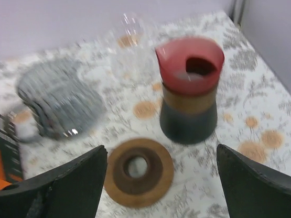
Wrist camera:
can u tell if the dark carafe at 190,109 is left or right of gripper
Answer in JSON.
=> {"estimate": "right"}
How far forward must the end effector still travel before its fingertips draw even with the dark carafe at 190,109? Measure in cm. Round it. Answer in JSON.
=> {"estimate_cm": 9}
